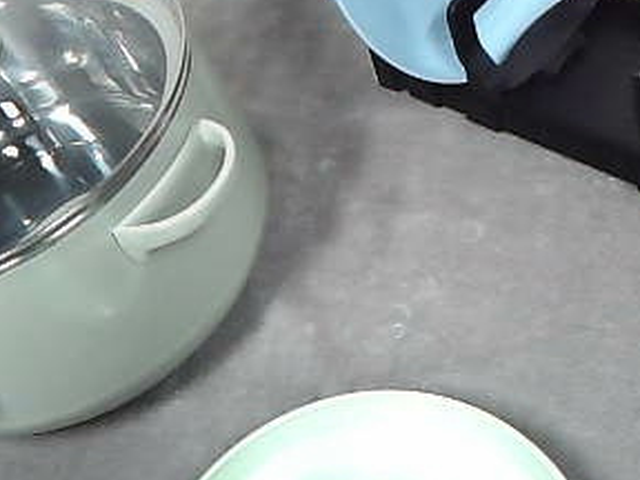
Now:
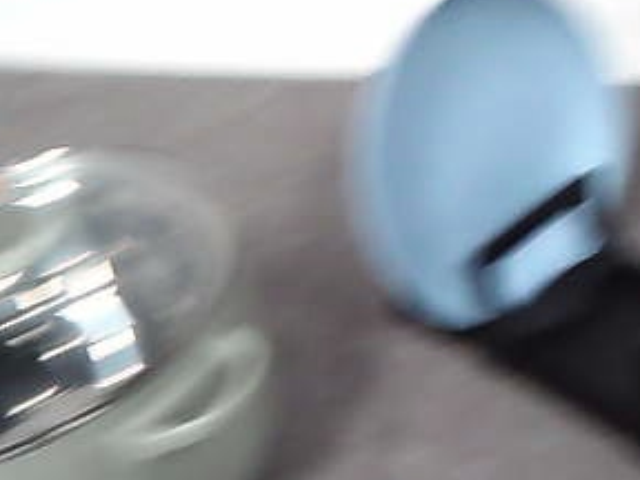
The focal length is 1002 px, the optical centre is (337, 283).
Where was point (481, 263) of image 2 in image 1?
[459, 16]
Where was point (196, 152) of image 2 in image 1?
out of view
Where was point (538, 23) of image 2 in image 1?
out of view
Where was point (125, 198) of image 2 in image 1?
out of view
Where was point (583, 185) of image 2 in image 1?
out of view
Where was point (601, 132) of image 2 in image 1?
out of view
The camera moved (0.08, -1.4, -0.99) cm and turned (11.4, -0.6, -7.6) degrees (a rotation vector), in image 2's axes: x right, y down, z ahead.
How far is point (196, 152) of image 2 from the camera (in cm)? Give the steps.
Match in image 1: out of view, so can't triangulate
Estimated depth ≈ 85.9 cm
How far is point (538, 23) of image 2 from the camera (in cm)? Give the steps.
Match in image 1: out of view, so can't triangulate
Estimated depth ≈ 61.0 cm
